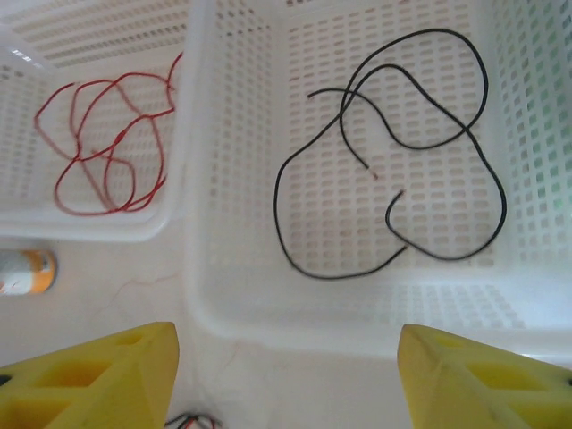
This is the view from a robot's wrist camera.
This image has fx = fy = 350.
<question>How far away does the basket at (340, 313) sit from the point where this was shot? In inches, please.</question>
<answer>9.4 inches</answer>
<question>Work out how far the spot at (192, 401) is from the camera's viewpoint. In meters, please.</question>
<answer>0.352 meters</answer>
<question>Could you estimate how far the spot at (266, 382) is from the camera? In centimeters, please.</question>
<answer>32.8 centimeters</answer>
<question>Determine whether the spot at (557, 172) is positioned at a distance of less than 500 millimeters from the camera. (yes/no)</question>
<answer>Yes</answer>
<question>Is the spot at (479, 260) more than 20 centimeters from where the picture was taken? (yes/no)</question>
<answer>Yes</answer>
